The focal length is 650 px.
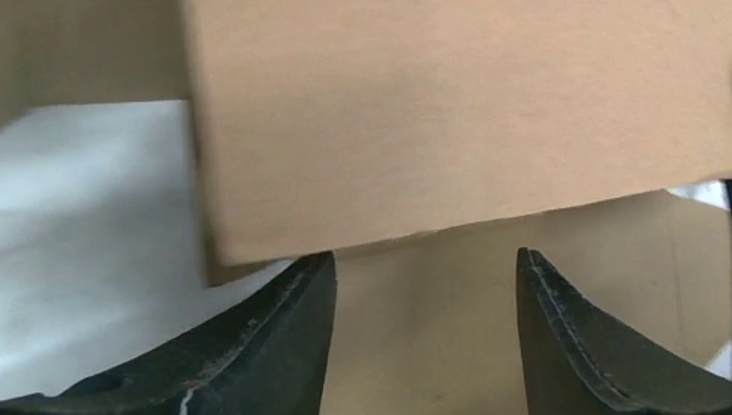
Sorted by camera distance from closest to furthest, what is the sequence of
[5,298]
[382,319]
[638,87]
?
[638,87]
[5,298]
[382,319]

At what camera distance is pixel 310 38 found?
0.10 metres

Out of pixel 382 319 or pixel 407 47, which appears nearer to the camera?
pixel 407 47

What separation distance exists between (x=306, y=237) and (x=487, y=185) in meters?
0.03

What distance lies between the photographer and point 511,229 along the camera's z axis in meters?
0.23

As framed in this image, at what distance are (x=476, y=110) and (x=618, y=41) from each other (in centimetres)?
4.0

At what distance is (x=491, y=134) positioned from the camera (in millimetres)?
110

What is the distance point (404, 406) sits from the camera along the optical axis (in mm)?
208

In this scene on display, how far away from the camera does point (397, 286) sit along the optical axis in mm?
208

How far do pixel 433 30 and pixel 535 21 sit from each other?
0.074 feet

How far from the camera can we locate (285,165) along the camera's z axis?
0.323ft

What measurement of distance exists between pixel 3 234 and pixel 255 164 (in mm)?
92

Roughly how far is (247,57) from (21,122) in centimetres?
8.9

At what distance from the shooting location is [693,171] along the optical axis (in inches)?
5.04

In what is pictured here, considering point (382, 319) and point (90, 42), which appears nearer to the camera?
point (90, 42)

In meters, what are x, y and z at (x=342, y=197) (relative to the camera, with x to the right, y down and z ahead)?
(-0.003, -0.002, 0.100)

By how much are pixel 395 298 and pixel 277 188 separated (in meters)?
0.12

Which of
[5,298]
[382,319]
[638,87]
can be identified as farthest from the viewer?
[382,319]

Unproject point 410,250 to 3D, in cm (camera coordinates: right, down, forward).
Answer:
(1.5, 1.4, 21.0)

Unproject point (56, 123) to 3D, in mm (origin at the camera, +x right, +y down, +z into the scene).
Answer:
(-74, -20, 166)

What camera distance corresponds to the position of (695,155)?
0.423ft

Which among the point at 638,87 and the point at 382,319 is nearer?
the point at 638,87

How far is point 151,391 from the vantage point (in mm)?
75
